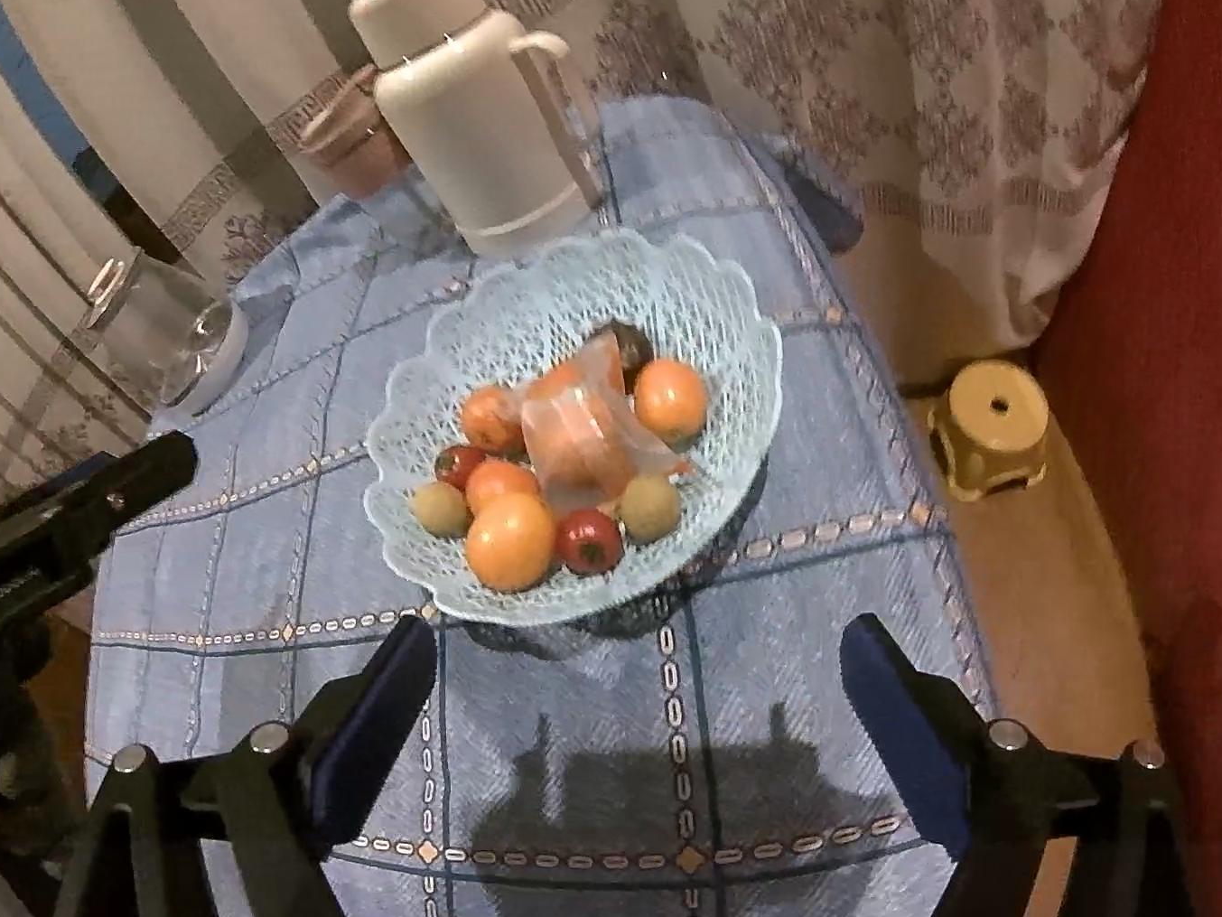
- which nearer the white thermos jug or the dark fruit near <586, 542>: the dark fruit
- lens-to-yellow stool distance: 804 mm
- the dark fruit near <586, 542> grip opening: 29 mm
